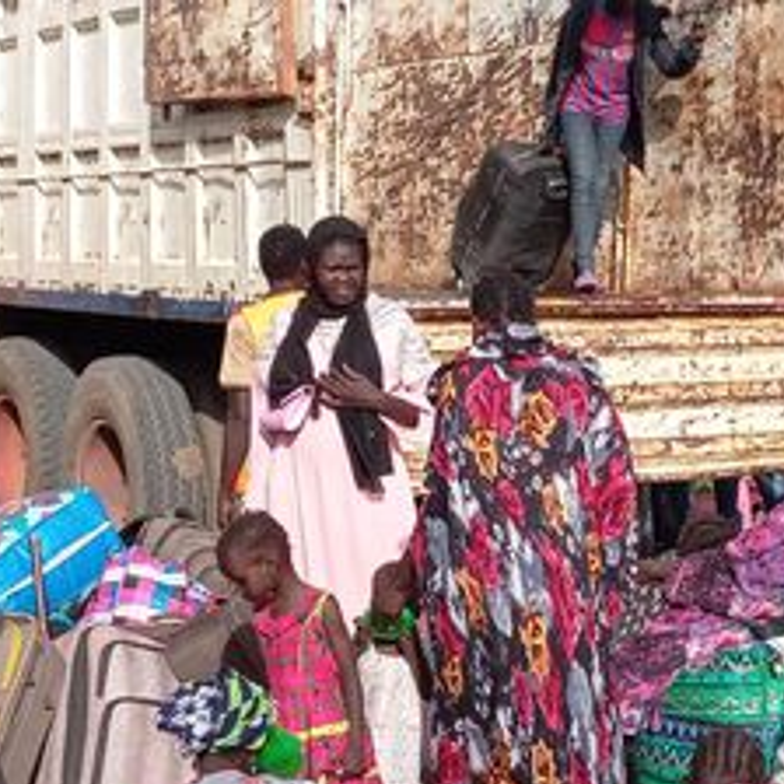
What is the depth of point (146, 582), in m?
5.332
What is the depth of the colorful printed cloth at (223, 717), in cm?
380.9
